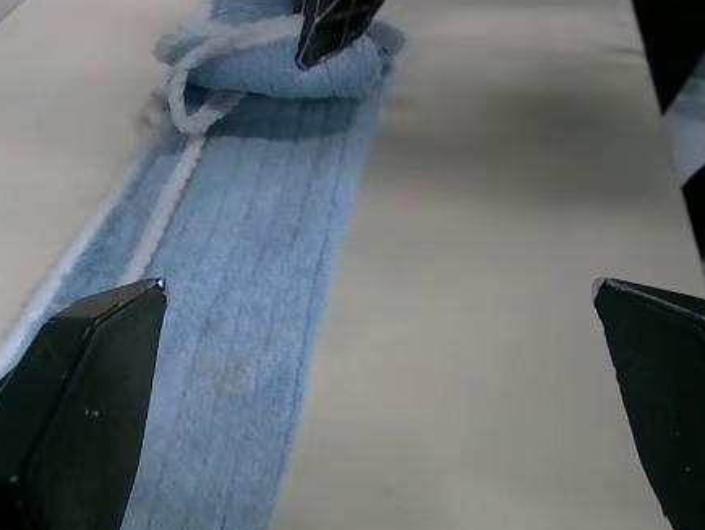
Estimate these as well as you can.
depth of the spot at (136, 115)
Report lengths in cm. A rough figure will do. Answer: Maybe 30 centimetres.
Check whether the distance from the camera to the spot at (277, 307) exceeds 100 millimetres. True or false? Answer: true
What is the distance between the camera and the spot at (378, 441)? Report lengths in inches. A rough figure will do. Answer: That's 8 inches.
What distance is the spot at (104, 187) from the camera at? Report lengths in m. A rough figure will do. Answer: I'd estimate 0.27 metres.
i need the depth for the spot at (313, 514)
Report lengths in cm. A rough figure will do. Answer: Maybe 18 centimetres.
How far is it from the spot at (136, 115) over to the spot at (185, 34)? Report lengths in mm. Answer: ~45 millimetres
